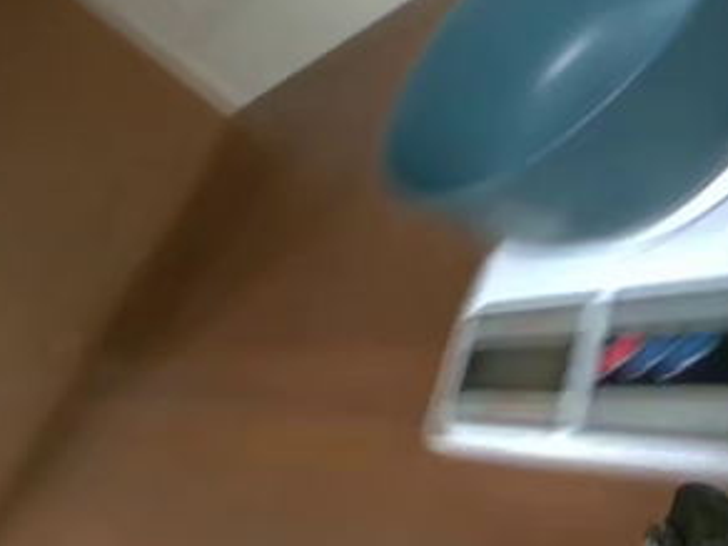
Prompt: I want to know how far pixel (108, 365) is from the camera. Give it in centimetres.
Response: 89 centimetres

Prompt: need distance pixel (302, 415) to pixel (208, 362)
Give it in centimetres.
Response: 19 centimetres

Prompt: For this image, determine the depth of pixel (302, 415). Give it in centimetres.
Response: 49 centimetres

Prompt: Find the real distance, not the image one, between pixel (420, 524) and pixel (83, 539). Give it in centimetres.
Response: 39 centimetres

Prompt: Report the depth value at pixel (83, 539). Give it in centimetres.
Response: 64 centimetres

Prompt: Which is nearest the camera out of pixel (420, 524) and pixel (724, 153)?
Response: pixel (724, 153)

